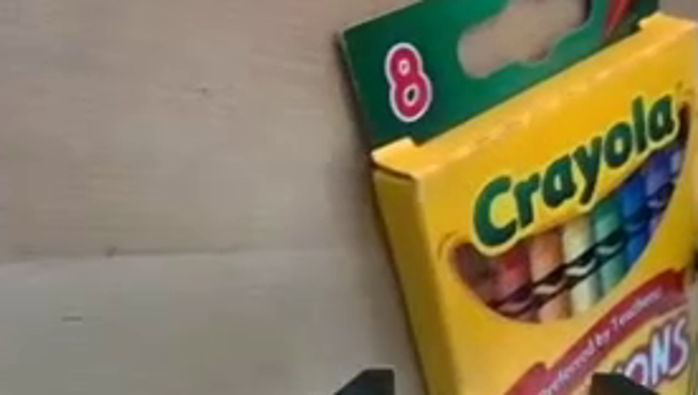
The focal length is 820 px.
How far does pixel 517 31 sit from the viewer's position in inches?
5.06

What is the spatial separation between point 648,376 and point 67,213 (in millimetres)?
111

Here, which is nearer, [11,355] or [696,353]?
[11,355]

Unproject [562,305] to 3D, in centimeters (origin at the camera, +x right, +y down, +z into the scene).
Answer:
(3.5, 1.8, 13.1)

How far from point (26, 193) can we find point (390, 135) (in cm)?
4.9

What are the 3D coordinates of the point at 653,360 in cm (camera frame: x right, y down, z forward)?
(5.9, 3.1, 15.1)

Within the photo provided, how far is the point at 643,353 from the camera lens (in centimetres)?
14.9

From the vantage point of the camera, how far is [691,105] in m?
0.15

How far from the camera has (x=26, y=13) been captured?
8.7cm

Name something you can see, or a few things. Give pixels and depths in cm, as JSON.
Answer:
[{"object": "crayon box", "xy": [577, 305], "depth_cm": 13.3}]

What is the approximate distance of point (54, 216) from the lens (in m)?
0.09

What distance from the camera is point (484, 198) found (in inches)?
4.57

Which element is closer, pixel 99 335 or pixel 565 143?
pixel 99 335

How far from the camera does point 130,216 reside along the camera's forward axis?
9.6 centimetres

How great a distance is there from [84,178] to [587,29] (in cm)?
8.7

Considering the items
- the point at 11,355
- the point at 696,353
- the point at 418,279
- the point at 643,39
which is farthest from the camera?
the point at 696,353

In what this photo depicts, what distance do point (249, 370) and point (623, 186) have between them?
70 mm

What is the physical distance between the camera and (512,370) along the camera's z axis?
12.6 centimetres
